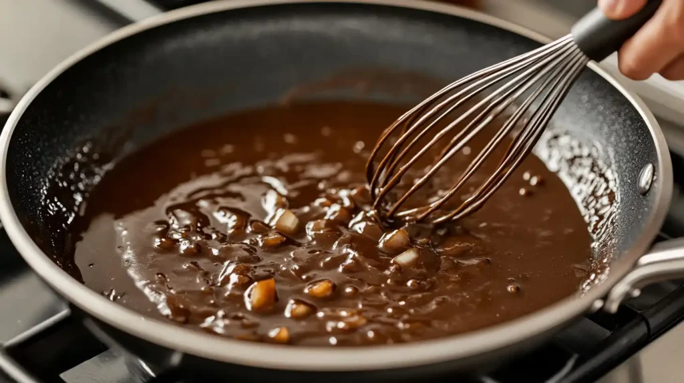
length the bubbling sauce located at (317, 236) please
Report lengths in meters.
about 0.225 m

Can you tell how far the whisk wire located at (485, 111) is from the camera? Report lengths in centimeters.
about 44.4 cm

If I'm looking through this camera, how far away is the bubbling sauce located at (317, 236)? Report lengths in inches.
about 18.5 in

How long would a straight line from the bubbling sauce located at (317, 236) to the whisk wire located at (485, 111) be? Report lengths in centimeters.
about 9.2 cm

